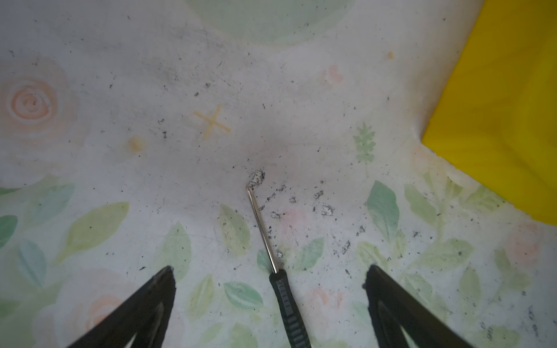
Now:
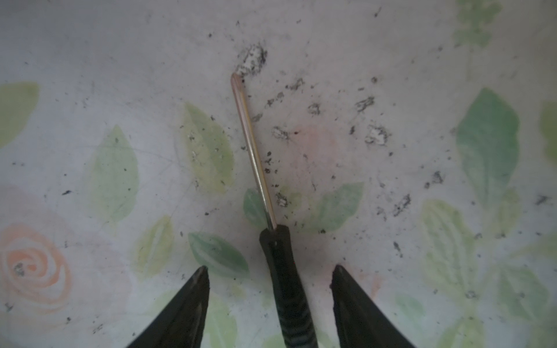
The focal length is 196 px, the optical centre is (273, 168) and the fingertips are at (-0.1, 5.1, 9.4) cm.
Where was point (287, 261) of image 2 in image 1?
[286, 291]
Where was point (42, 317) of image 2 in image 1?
out of view
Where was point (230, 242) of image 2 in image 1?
[250, 285]
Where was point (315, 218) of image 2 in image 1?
[299, 262]
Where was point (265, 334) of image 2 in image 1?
[276, 345]
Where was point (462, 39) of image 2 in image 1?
[361, 158]
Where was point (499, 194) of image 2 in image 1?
[394, 233]
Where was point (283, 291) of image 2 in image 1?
[286, 311]
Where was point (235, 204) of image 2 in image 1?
[252, 260]
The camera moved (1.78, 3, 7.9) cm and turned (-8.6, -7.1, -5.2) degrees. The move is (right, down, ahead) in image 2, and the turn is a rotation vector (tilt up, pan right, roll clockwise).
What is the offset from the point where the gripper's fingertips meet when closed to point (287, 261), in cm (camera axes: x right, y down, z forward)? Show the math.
Same point in image 1: (286, 291)
Lens distortion: small, but non-square pixels can throw off triangulation
Depth by eye ~ 10.0 cm
Right of the camera ~ 0.7 cm
Down from the camera ~ 4.5 cm
Offset = (right, down, depth) - fingertips = (0.7, 4.5, 10.0) - (-0.1, 5.1, 9.4) = (0.8, -0.6, 0.6) cm
Between the fingers? maybe
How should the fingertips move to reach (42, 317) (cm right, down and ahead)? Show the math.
Same point in image 1: out of view, so can't triangulate
Depth by eye ~ 11.4 cm
Right of the camera ~ -13.5 cm
Down from the camera ~ 8.2 cm
Offset = (right, down, depth) - fingertips = (-13.5, 8.2, 11.4) - (-0.1, 5.1, 9.4) = (-13.4, 3.1, 2.0) cm
Between the fingers? no
